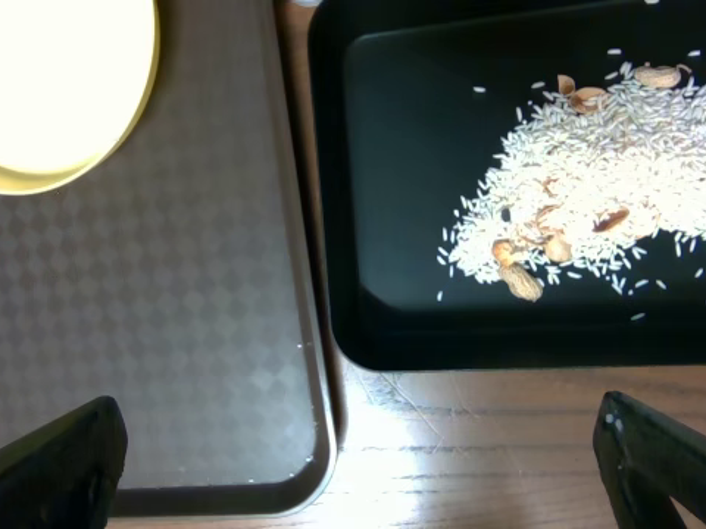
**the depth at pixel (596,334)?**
26 cm

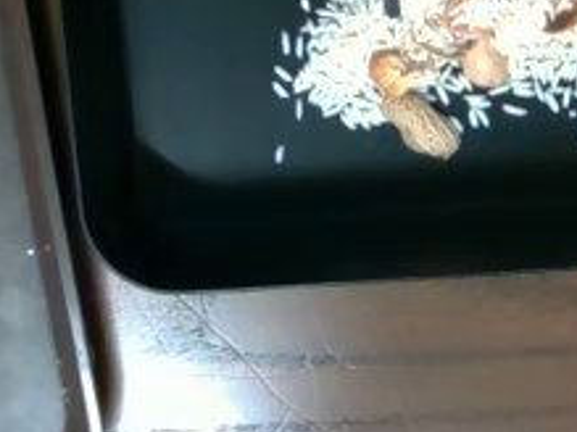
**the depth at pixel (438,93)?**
26 cm

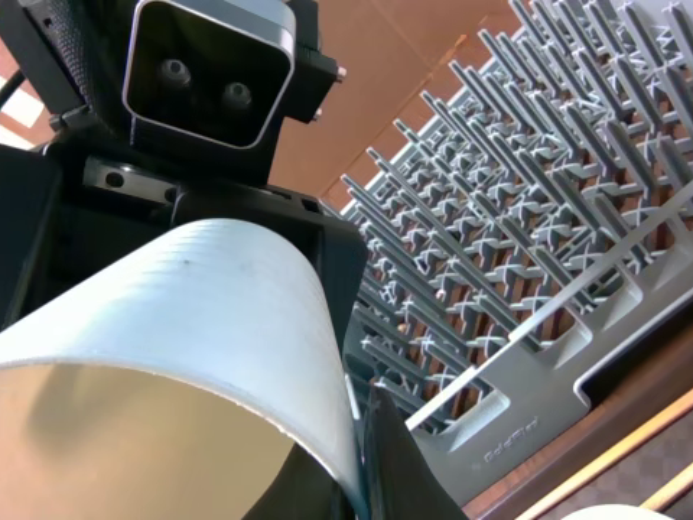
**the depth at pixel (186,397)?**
12 cm

